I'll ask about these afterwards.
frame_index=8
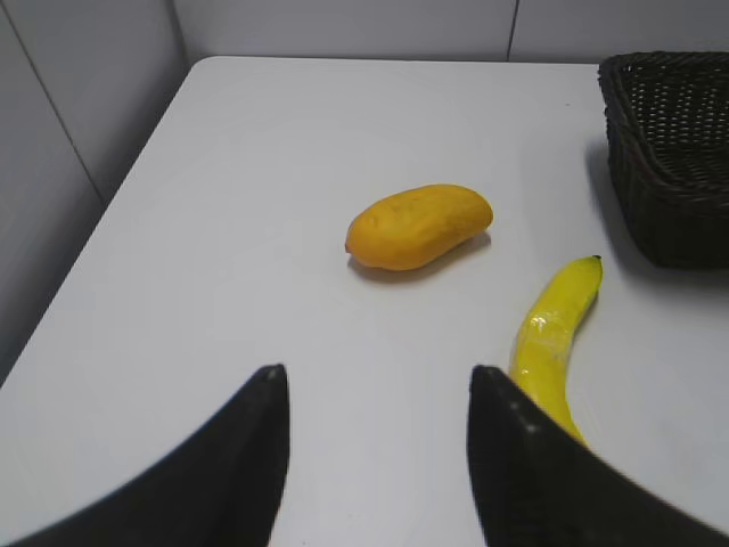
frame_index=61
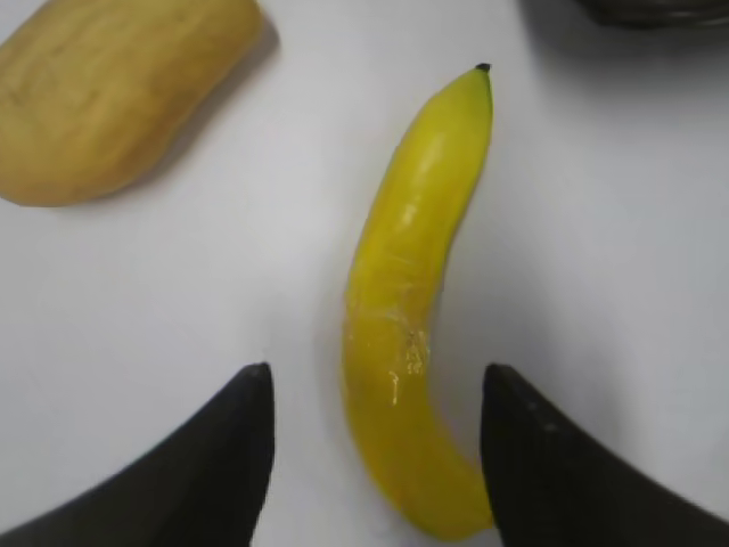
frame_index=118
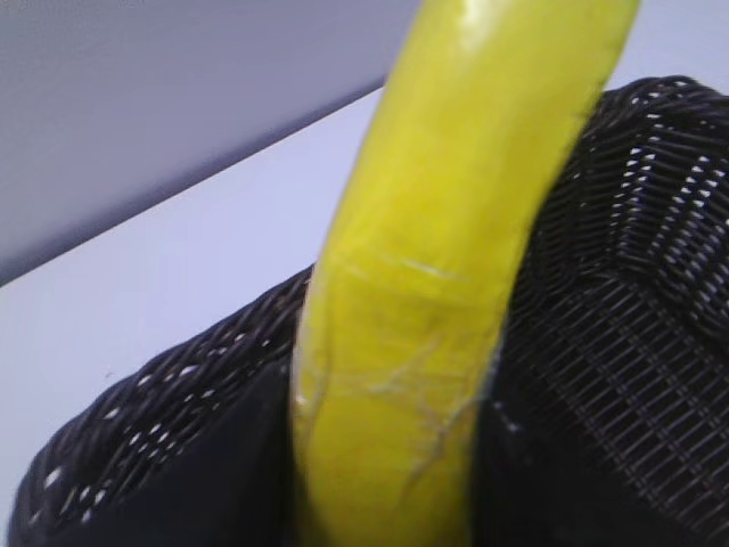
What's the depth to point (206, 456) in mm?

83 millimetres

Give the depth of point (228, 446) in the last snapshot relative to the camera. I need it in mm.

86 millimetres

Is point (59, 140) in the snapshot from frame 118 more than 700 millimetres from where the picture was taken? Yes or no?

no

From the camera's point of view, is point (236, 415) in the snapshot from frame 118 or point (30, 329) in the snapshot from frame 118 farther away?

point (30, 329) in the snapshot from frame 118

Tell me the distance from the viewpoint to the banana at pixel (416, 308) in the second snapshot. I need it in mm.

174 millimetres

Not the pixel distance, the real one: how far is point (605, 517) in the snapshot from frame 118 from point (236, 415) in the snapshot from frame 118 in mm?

57 millimetres

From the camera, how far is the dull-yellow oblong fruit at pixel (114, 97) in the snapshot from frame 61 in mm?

142 millimetres

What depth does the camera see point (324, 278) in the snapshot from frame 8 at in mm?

425 millimetres

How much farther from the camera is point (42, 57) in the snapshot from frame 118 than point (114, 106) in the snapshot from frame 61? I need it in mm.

144 millimetres

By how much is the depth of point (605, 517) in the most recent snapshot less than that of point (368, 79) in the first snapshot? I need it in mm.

561 millimetres

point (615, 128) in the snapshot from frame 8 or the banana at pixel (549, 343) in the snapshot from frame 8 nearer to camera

the banana at pixel (549, 343) in the snapshot from frame 8

